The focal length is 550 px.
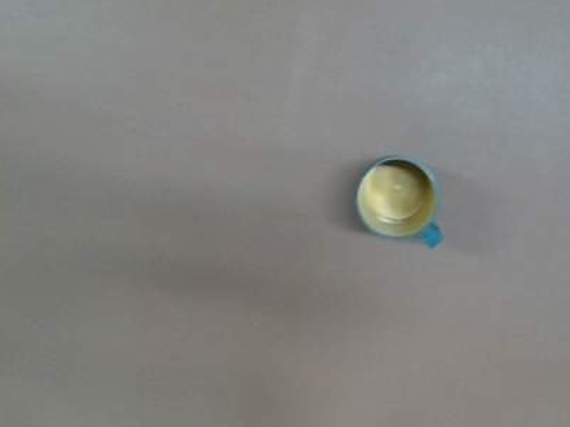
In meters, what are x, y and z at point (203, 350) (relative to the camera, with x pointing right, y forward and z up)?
(-0.101, 0.702, -0.173)

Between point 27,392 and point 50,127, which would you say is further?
point 27,392

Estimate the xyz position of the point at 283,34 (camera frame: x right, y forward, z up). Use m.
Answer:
(0.000, 0.628, 0.196)

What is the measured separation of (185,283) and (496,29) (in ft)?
1.519

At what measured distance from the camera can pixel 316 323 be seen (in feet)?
2.197

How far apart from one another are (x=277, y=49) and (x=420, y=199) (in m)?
0.231

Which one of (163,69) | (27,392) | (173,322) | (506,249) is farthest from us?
(27,392)

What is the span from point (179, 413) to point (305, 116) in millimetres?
411

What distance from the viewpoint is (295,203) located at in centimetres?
65.3

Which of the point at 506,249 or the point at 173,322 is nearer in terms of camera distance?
the point at 506,249

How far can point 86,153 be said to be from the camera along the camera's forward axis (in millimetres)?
692

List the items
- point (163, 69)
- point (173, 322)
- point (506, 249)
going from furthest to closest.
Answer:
point (173, 322) → point (163, 69) → point (506, 249)

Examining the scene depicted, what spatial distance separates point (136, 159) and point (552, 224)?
48.9 cm

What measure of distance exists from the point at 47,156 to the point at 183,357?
0.958 ft

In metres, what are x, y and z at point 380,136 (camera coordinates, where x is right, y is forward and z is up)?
(0.109, 0.624, 0.087)

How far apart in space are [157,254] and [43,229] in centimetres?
14.6

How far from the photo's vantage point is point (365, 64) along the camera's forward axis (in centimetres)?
61.5

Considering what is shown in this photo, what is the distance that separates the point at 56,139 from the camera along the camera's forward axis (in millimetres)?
696

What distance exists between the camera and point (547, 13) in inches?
22.45

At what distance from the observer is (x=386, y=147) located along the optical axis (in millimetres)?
624

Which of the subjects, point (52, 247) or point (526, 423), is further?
point (52, 247)

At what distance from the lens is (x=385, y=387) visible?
2.182 ft

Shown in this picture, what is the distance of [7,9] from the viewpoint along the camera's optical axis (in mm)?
683
